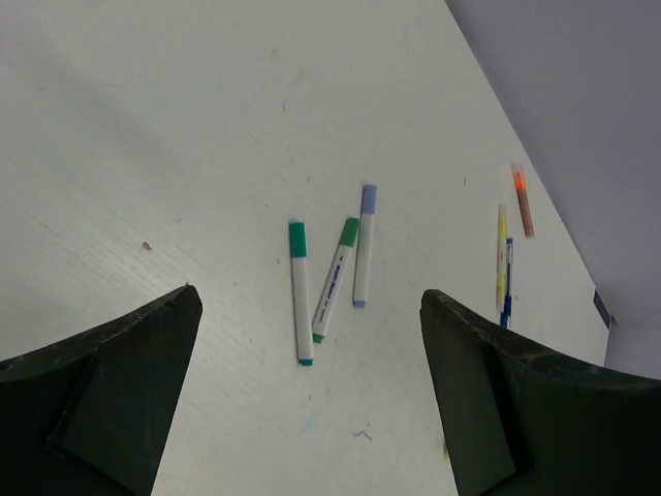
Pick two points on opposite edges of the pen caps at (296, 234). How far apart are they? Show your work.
Actual size ≈ 3.1 cm
Opposite edges: (296, 221), (298, 257)
Size in the image = √((298 - 296)² + (257 - 221)²) = 36 px
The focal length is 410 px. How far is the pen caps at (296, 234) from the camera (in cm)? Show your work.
Depth = focal length × actual size / size in the image = 410 × 3.1 / 36 = 35.3 cm
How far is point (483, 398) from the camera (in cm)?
9.1
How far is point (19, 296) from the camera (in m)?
0.229
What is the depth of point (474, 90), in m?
0.557
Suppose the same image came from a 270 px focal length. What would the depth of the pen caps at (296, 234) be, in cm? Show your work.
Depth = focal length × actual size / size in the image = 270 × 3.1 / 36 = 23.2 cm
